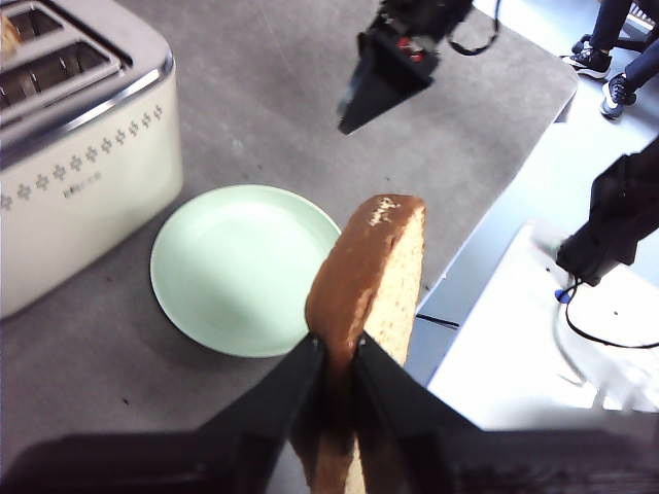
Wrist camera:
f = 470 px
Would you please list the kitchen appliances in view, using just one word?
Toaster
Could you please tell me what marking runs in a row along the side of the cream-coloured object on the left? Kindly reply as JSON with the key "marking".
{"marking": "small flower-like shapes"}
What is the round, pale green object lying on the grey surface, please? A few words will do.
A pale green plate
Roughly how far is the bread located at (x=377, y=273) from pixel (x=529, y=197) in the actual scene, in cm? Roughly is fine.
184 centimetres
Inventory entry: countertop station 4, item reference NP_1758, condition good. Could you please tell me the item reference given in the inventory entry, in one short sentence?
The item reference is NP_1758.
